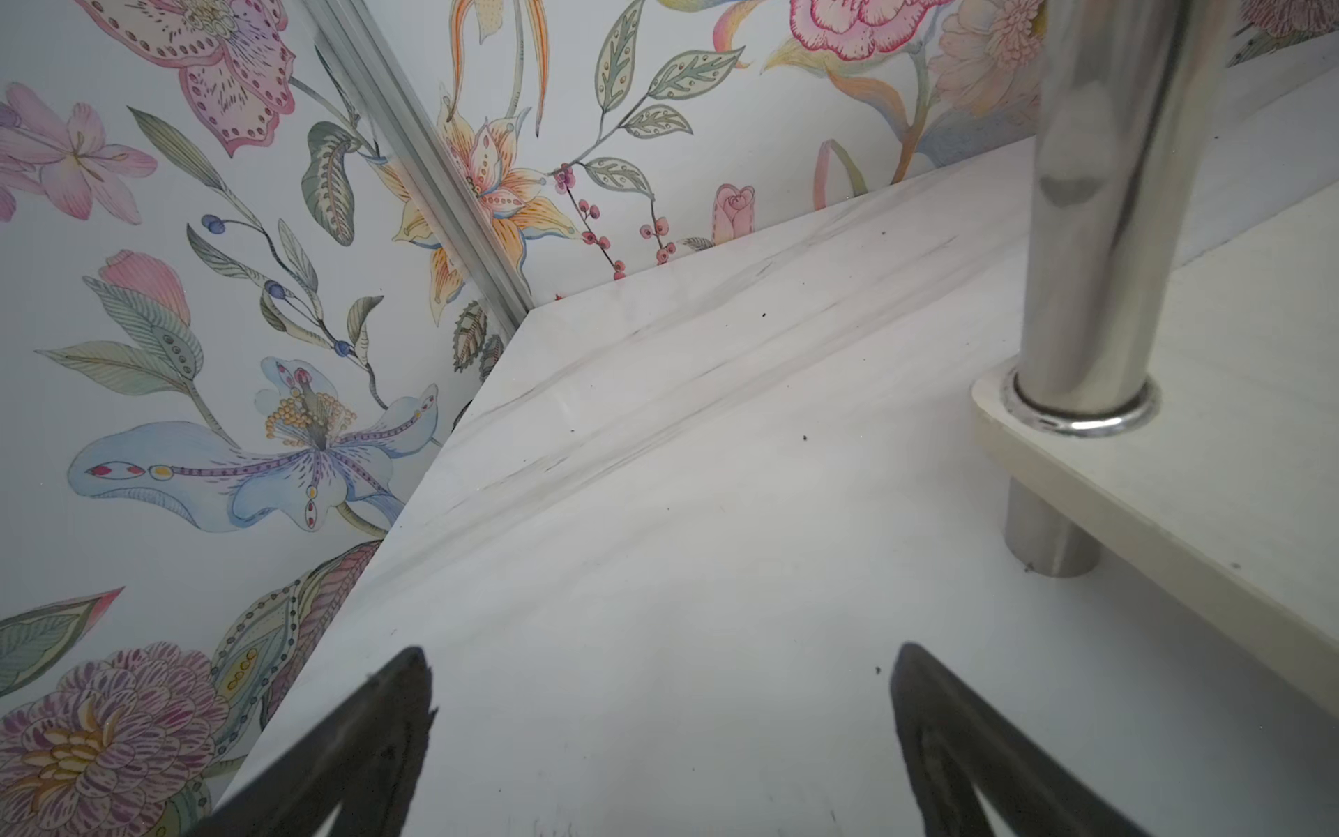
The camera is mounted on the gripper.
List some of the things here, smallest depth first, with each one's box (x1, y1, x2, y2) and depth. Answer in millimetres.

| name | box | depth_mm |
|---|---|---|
| chrome metal pole | [1006, 0, 1236, 575] | 85 |
| white wooden shelf | [229, 35, 1339, 837] | 211 |

